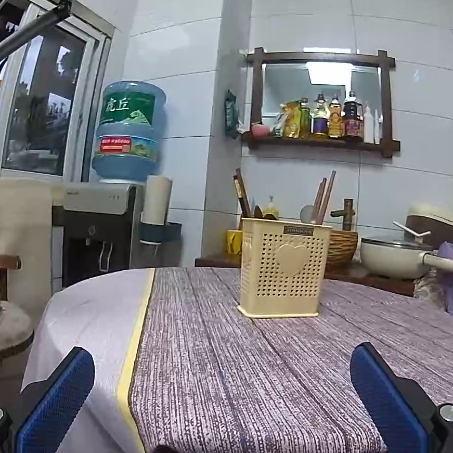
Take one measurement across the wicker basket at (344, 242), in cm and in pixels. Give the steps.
Real size ≈ 12.2 cm
Opposite edges: (340, 264), (344, 230)
Apparent size = √((344 - 340)² + (264 - 230)²) = 34 px
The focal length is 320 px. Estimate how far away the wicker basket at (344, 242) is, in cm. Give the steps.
Depth = focal length · real size / apparent size = 320 · 12.2 / 34 = 114.8 cm
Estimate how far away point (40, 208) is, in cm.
104.0
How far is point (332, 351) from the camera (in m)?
0.372
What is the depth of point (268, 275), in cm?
49.3
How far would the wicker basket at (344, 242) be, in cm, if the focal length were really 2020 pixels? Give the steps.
Depth = focal length · real size / apparent size = 2020 · 12.2 / 34 = 724.8 cm
